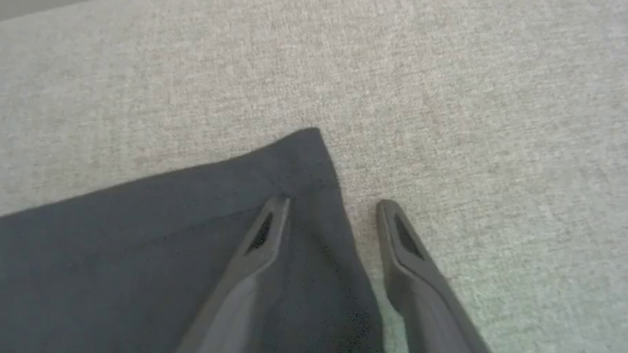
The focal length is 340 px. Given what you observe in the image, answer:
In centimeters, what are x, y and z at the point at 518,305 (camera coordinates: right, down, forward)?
(5.6, 3.5, 9.3)

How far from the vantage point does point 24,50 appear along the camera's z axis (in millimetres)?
122

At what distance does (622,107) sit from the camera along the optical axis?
10.7 centimetres

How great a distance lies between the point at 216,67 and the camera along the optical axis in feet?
0.382

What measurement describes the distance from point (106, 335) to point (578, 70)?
6.40 inches

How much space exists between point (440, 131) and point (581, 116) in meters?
0.046

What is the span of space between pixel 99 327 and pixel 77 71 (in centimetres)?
8.5

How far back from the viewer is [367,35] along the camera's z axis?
11.8cm

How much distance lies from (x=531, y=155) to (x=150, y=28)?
135 millimetres

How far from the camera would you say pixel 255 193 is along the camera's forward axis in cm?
10.1

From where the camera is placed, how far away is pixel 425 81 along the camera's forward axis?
11.2cm

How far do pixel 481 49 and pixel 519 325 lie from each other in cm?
8.6

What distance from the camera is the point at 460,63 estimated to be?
113 millimetres

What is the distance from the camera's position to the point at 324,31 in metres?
0.119

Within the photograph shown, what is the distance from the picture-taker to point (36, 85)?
11.7cm

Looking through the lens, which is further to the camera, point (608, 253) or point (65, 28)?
point (65, 28)

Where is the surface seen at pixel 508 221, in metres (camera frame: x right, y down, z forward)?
(0.056, 0.013, 0.099)

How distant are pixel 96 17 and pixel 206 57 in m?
0.048

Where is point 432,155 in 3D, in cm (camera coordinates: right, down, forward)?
(3.6, -0.6, 10.5)

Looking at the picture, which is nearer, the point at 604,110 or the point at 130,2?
the point at 604,110
